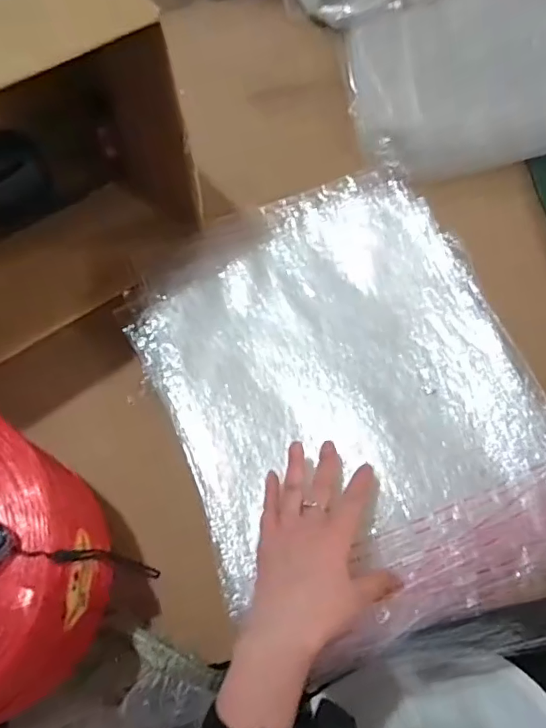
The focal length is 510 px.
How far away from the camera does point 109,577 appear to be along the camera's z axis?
0.447m

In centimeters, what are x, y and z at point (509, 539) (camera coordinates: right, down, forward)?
(21.2, 15.8, 42.7)

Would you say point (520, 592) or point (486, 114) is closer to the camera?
point (520, 592)

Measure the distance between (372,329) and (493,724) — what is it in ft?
1.431

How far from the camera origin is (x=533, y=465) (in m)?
0.446

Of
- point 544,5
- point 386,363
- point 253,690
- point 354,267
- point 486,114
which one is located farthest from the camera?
point 544,5

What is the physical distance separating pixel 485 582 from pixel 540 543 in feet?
0.200

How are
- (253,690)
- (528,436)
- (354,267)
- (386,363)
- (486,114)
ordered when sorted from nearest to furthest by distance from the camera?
(253,690), (528,436), (386,363), (354,267), (486,114)

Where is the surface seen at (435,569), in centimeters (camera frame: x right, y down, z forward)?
(14.3, 18.0, 42.0)

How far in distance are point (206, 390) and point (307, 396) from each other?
0.099m

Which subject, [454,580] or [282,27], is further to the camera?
[282,27]

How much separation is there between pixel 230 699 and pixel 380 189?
522 mm

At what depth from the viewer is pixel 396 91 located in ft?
2.337

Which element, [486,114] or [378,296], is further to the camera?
[486,114]

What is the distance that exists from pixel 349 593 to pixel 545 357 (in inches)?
14.21

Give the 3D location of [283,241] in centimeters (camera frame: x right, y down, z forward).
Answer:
(1.4, -13.2, 58.7)

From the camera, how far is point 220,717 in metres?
0.325

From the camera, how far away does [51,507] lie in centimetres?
37.5

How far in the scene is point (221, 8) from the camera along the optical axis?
0.868 metres

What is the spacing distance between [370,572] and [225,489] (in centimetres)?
14.8

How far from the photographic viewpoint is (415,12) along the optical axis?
783 mm

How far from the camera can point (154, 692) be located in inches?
15.74

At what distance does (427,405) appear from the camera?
491mm
